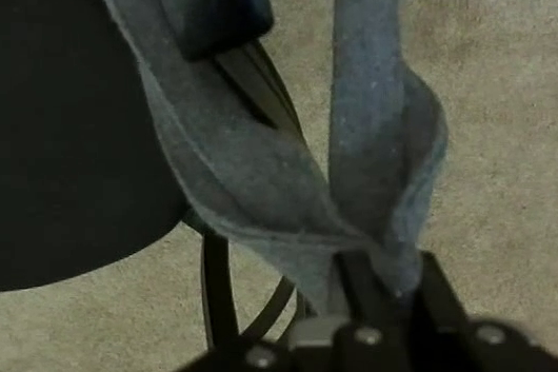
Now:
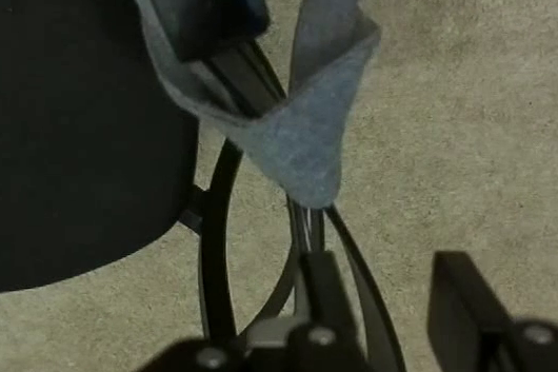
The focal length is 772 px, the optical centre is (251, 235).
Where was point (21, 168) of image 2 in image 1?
[25, 167]
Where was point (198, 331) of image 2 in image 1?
[200, 331]
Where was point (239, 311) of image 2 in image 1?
[241, 311]
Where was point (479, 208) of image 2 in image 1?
[481, 209]
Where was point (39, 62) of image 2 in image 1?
[44, 62]
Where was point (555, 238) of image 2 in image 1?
[557, 240]
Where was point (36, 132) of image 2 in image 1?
[40, 131]
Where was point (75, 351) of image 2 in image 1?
[77, 351]
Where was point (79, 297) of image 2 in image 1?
[82, 297]
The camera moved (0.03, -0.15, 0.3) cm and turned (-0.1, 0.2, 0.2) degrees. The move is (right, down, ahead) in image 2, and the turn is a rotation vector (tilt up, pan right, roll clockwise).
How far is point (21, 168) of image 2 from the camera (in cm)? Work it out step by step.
Match in image 1: (25, 167)
Lens distortion: small
With the camera's turn undone = (25, 167) rotated by (0.1, -0.2, -0.2) degrees = (22, 166)
Parallax in y = 166 − 168 = -2 px, too small to triangulate
Depth ≈ 69.8 cm
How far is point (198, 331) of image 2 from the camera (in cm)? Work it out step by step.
Match in image 1: (200, 331)
Lens distortion: small
With the camera's turn undone = (200, 331) rotated by (0.1, -0.2, -0.2) degrees = (198, 330)
Parallax in y = 330 − 331 = -1 px, too small to triangulate
Depth ≈ 145.9 cm
